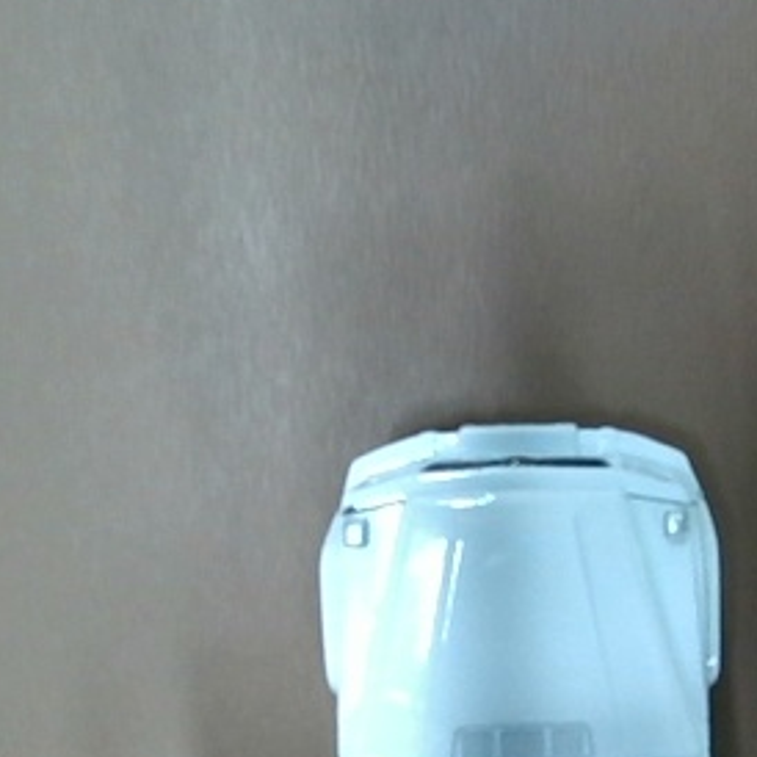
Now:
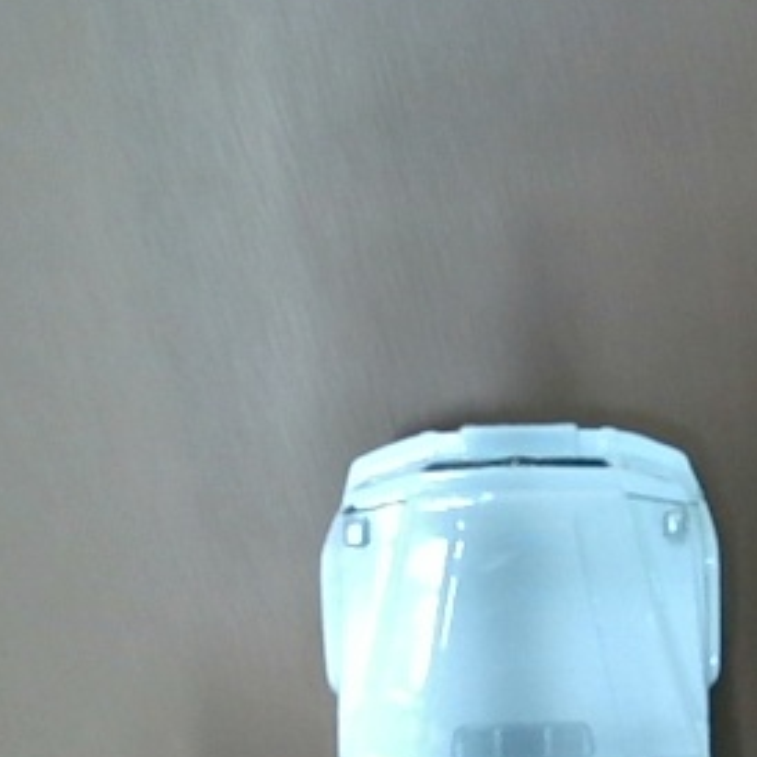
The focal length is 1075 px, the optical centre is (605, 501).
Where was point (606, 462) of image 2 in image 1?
moved
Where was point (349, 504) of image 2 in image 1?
moved
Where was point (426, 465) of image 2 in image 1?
moved
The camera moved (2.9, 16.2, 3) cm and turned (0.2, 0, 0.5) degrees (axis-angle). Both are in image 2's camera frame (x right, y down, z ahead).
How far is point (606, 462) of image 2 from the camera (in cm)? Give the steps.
Match in image 1: it moved, so can't triangulate
Depth by eye ≈ 13.6 cm
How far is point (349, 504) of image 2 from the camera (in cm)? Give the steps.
Match in image 1: it moved, so can't triangulate
Depth by eye ≈ 13.5 cm
